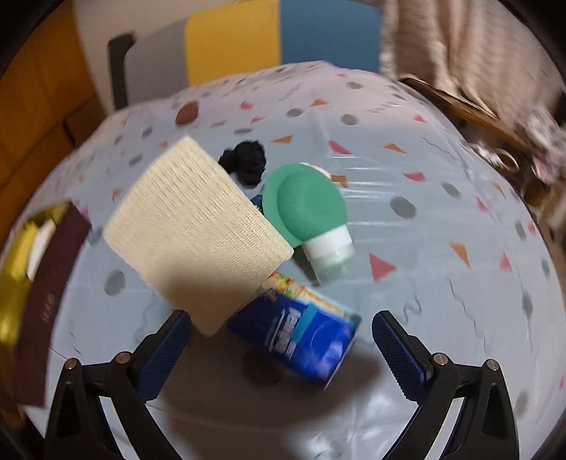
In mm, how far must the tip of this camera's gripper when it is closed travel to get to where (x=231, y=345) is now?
57

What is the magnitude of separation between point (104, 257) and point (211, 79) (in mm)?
822

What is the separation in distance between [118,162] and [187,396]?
0.439 meters

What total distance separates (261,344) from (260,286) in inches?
1.51

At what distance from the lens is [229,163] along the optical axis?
215mm

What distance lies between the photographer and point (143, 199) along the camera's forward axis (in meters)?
0.107

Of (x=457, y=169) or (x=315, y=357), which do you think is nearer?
(x=315, y=357)

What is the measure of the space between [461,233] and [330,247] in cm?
18.1

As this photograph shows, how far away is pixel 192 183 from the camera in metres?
0.113

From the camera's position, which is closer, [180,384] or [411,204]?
[180,384]

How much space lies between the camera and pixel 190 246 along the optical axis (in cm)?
11.9

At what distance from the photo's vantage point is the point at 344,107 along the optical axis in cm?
31.7

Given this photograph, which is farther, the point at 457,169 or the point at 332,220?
the point at 457,169

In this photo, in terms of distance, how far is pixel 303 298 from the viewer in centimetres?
14.3

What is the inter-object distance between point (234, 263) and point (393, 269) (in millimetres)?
135

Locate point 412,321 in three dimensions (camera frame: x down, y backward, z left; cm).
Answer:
(6.0, -14.6, -10.6)

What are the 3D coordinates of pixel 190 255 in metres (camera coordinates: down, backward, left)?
(0.005, -0.120, 0.053)

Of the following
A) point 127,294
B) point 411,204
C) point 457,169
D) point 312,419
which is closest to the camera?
point 312,419

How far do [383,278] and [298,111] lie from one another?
327mm

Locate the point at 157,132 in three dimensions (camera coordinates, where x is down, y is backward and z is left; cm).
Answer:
(-28.0, -41.6, 30.3)

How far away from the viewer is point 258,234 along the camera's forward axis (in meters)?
0.127

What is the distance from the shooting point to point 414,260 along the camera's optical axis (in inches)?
6.92

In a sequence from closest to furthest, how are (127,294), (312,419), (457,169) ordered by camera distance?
(312,419)
(127,294)
(457,169)

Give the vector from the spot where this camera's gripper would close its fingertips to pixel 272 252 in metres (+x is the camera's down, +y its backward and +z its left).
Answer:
(-0.033, -0.001, 0.006)

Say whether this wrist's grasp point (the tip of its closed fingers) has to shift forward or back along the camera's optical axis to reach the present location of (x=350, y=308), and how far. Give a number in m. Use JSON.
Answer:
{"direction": "forward", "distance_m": 0.030}

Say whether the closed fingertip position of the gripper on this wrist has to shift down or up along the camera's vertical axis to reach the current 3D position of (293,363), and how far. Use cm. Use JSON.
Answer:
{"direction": "down", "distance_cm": 3.4}

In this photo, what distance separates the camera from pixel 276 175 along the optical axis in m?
0.156
